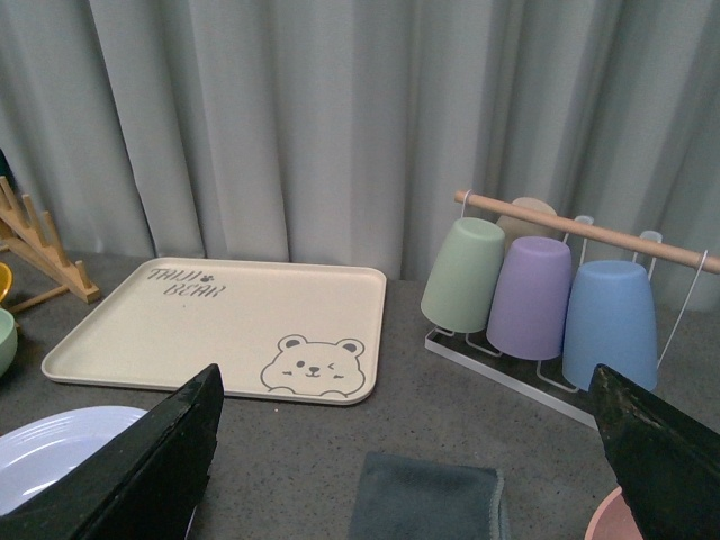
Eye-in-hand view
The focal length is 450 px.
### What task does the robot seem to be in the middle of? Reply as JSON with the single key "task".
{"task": "tidying or arranging dishes and cups on a table"}

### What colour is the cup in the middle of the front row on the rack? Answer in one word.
Purple

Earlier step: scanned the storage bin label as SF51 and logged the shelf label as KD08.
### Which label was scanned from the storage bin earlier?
The storage bin label was scanned as SF51.

### Which is farther away in this picture, the grey cloth @ 428,500 or pixel 632,393?
The more distant is the grey cloth @ 428,500.

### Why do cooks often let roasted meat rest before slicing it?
Resting lets the juices settle back into the meat so less runs out when it is cut.

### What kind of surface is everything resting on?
A dark grey speckled tabletop

